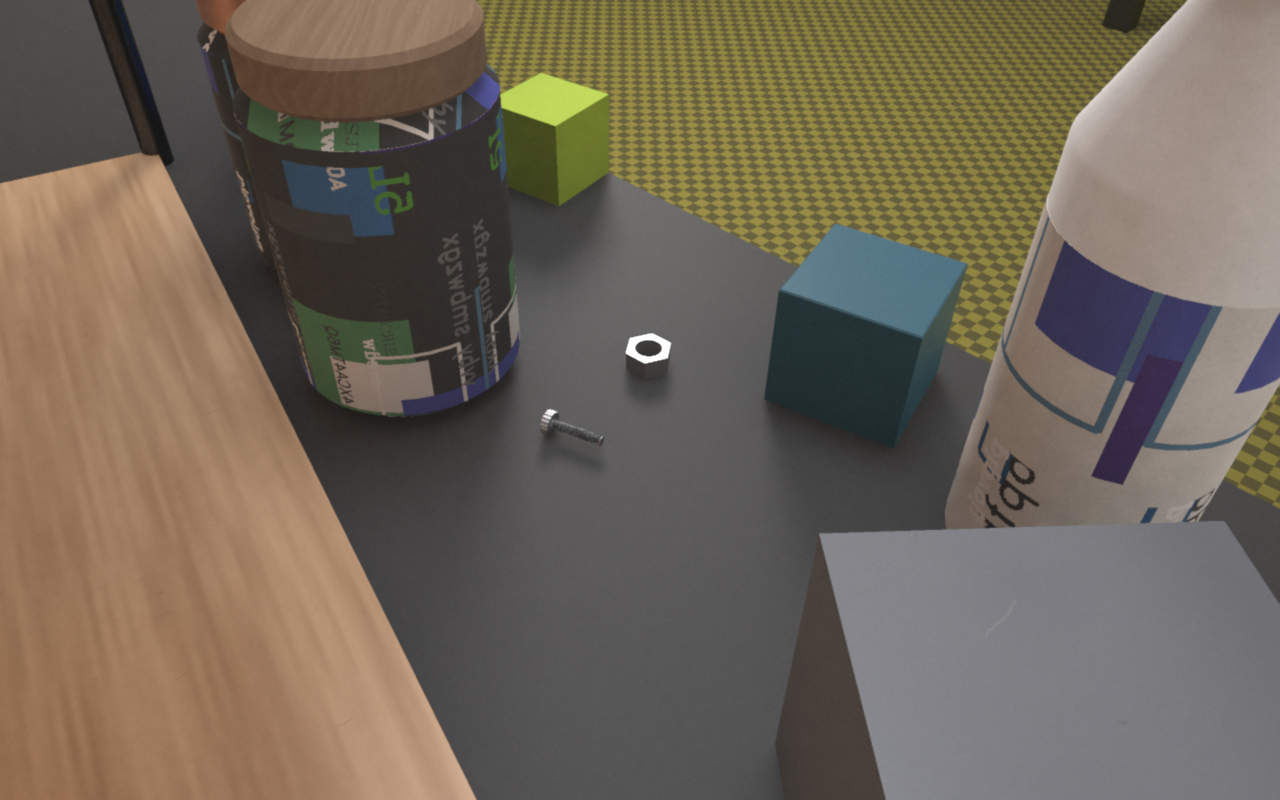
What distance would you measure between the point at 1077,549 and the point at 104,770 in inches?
7.63

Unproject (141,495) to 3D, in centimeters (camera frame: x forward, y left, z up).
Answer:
(25.8, 13.1, -2.5)

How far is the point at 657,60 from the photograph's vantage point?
7.391ft

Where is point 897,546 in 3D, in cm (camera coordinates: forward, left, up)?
(16.6, -4.4, -2.5)

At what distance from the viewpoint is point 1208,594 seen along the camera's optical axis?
0.159 meters

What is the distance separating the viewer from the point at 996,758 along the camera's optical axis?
5.41 inches

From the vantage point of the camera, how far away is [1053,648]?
151mm

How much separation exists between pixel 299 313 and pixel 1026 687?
0.205 metres

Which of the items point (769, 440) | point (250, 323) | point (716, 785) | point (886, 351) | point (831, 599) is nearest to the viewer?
point (831, 599)

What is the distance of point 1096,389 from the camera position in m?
0.198

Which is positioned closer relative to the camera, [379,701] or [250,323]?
[379,701]

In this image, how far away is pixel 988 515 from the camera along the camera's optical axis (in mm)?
237

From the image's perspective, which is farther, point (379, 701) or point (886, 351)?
point (886, 351)

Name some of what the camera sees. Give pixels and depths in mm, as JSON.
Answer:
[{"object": "jar", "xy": [382, 194], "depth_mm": 235}, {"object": "block", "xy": [862, 332], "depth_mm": 265}]

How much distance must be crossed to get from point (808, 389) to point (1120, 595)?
135 mm

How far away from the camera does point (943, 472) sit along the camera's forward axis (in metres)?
0.277

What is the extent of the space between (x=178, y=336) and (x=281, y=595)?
0.115 metres

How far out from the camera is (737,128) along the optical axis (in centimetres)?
200.4
